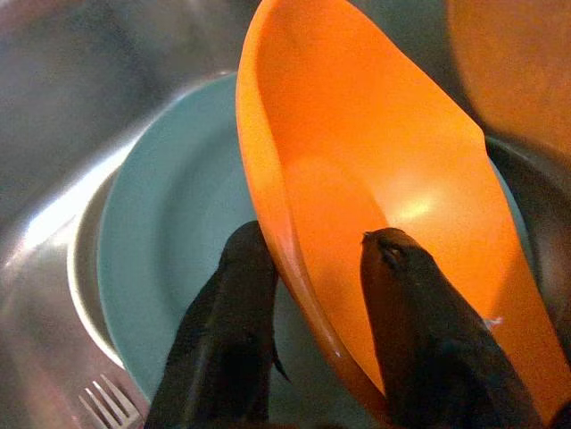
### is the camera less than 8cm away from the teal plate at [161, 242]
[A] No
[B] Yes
[A]

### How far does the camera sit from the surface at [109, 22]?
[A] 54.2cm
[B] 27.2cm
[B]

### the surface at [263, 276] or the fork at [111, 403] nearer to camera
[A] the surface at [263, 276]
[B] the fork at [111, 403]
[A]

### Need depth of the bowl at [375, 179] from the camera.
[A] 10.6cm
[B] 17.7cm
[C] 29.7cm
[B]

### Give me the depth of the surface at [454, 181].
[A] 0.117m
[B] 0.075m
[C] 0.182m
[C]

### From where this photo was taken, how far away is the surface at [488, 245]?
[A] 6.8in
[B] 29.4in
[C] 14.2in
[A]

